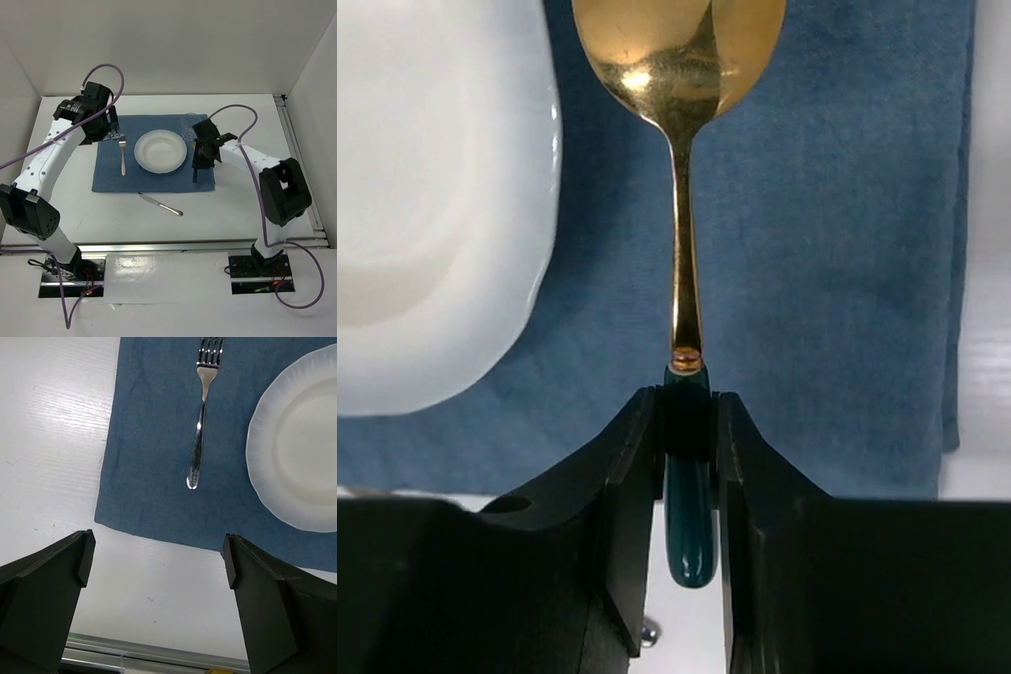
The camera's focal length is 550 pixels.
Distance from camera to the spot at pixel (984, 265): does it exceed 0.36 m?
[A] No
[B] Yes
[A]

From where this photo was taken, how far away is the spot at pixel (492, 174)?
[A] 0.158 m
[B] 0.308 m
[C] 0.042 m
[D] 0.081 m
[A]

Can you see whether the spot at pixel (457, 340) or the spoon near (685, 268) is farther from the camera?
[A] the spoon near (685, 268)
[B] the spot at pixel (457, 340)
[B]

